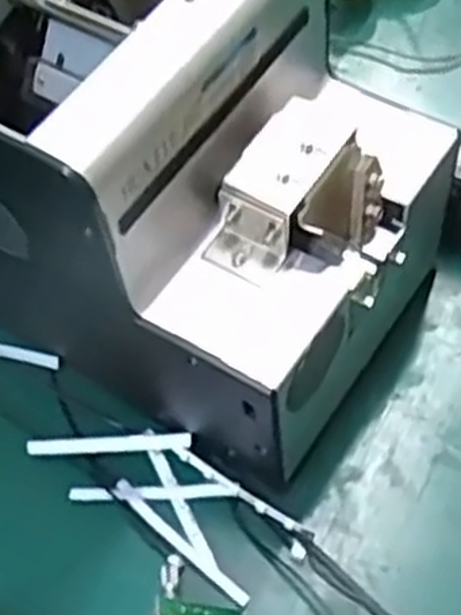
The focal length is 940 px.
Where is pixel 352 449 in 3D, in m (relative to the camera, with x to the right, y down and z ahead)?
(0.047, 0.055, 0.358)

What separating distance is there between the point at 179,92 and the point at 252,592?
0.571 feet

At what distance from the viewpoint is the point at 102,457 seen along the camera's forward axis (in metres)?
0.359

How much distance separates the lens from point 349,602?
1.063ft

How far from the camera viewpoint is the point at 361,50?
47.2 centimetres

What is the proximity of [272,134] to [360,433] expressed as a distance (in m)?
0.124

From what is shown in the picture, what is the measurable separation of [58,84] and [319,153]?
9.0 cm

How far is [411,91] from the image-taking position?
452 millimetres

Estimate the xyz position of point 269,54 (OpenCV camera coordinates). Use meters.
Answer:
(0.013, -0.082, 0.306)

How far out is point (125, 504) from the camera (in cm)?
34.6

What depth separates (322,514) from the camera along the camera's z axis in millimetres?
342

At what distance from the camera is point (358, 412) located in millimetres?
367

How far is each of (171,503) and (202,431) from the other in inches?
1.16

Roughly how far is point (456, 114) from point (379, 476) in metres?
0.187

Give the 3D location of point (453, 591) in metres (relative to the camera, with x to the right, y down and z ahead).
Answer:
(0.078, 0.100, 0.323)

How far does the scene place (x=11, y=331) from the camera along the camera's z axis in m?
0.387

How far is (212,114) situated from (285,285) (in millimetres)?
59

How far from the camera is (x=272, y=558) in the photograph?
33.4 cm
